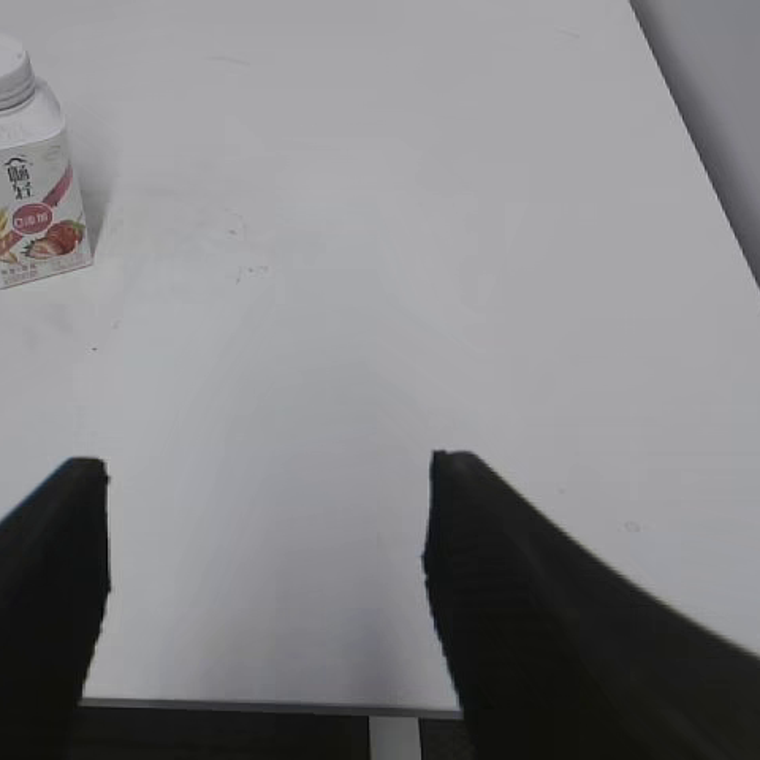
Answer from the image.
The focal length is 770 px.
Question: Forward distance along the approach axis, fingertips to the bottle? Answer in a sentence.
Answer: The bottle is 0.278 metres ahead.

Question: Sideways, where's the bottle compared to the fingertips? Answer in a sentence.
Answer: That's 0.119 metres to the left.

